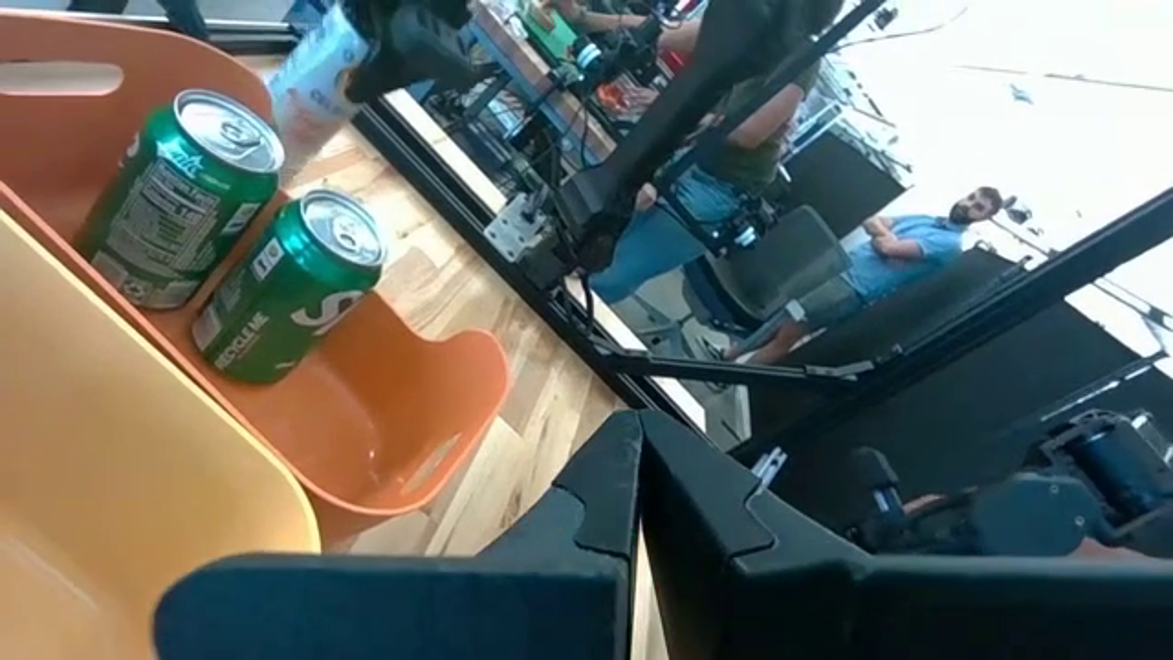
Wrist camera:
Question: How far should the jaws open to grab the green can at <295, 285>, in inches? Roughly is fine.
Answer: 2 in.

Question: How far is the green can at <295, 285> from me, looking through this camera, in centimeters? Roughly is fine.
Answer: 32 cm.

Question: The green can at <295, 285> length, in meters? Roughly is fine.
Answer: 0.13 m.

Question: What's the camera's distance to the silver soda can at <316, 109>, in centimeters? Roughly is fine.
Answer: 43 cm.

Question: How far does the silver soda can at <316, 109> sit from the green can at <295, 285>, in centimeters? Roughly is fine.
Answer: 18 cm.

